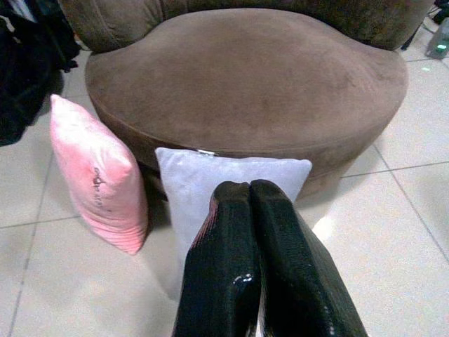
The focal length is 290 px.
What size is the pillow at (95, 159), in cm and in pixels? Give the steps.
Real span ≈ 41.8 cm
Edge pixels: (75, 104), (132, 254)
Apparent span = sqrt((132 - 75)^2 + (254 - 104)^2) = 160 px
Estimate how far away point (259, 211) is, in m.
0.073
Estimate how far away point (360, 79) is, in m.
0.630
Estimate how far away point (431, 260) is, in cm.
80.5
